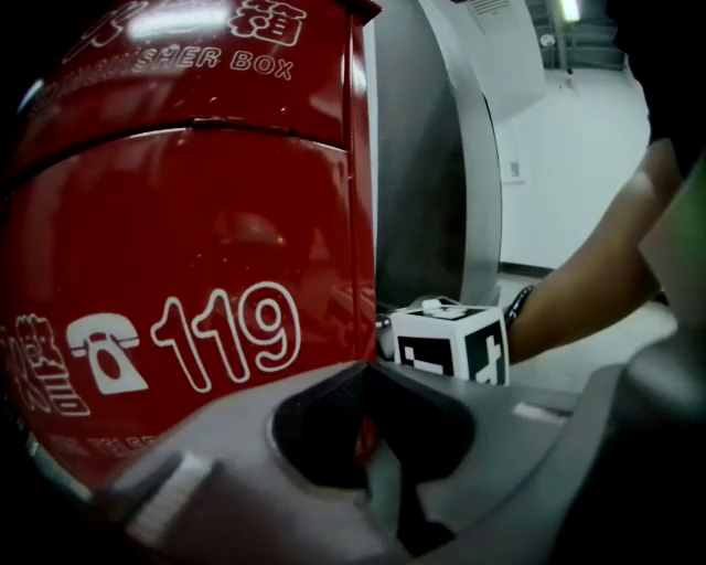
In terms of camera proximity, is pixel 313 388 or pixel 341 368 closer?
pixel 313 388

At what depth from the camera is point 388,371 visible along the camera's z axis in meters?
0.094

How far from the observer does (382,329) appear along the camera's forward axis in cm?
17.9

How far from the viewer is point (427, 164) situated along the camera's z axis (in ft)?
0.887

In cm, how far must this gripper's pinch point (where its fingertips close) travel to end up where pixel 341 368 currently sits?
2.2

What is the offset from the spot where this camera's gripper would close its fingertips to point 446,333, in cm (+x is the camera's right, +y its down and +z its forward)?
(4.5, -2.2, -2.0)

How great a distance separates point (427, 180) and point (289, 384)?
1.190 ft

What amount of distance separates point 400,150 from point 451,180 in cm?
12.7

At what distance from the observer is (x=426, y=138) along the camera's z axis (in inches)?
10.09

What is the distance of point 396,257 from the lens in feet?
1.135

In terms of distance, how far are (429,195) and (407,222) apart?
6.7 centimetres

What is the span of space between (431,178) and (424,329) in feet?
0.984

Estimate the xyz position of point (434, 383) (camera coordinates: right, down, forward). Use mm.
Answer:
(40, 53, 74)

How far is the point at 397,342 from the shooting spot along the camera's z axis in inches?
4.91

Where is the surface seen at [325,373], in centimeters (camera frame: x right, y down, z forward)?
(-1.9, 5.5, 9.1)

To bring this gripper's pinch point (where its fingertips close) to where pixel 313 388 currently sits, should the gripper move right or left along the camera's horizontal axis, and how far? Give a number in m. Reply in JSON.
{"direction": "left", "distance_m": 0.030}

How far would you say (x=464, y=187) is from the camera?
24.6 cm

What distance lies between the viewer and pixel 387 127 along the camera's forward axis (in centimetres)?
29.5

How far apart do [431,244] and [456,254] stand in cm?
4.9

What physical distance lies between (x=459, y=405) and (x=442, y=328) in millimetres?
47

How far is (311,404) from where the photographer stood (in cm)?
6.1

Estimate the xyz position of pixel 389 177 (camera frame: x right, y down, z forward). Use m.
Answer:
(0.069, -0.225, 0.323)
